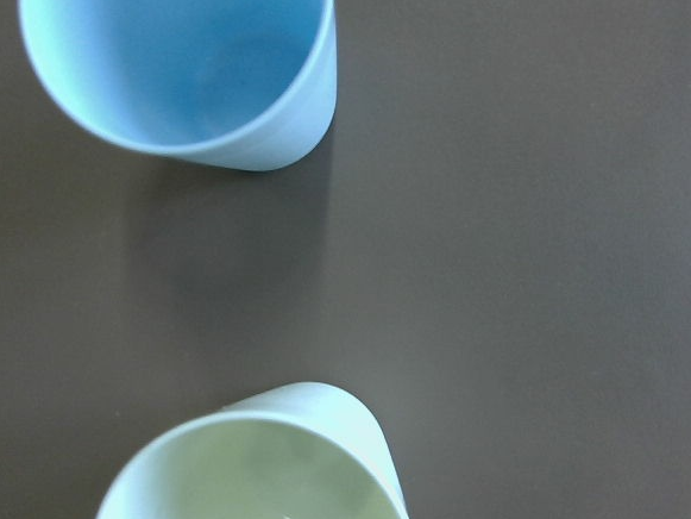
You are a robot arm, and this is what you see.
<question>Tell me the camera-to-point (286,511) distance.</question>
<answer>About 206 millimetres</answer>
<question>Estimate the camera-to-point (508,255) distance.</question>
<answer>About 199 millimetres</answer>
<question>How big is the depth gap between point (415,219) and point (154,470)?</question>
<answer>About 47 millimetres</answer>
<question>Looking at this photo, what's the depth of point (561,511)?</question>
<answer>About 195 millimetres</answer>
